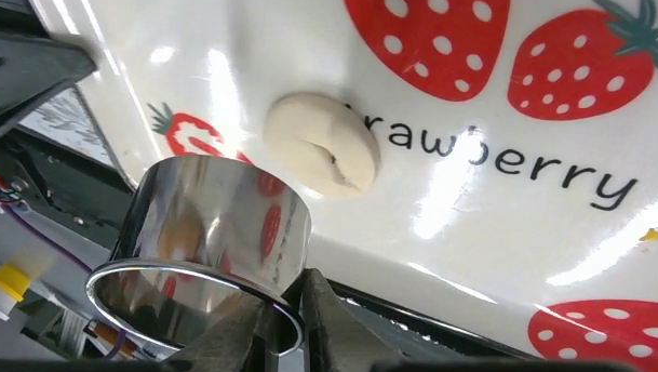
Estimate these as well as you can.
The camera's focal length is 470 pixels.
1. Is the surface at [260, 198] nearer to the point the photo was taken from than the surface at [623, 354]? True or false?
True.
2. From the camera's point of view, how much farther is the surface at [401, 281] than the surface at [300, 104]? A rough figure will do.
Approximately 0.06 m.
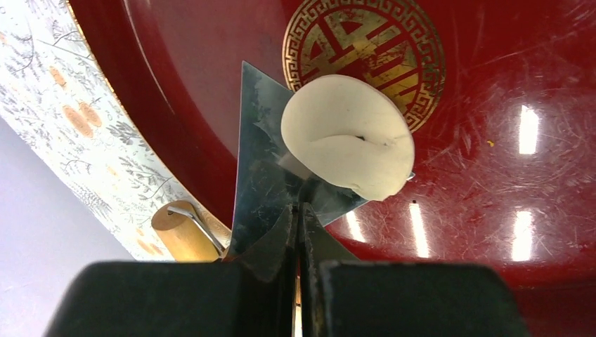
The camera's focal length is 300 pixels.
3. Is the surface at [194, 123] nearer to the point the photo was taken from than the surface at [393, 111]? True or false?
False.
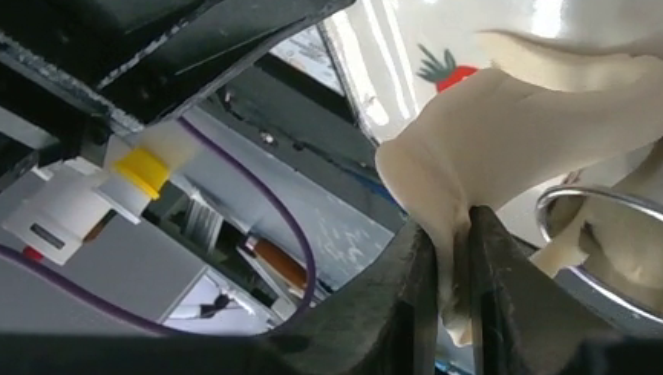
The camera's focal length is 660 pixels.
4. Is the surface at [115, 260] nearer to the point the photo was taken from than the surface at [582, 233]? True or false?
False.
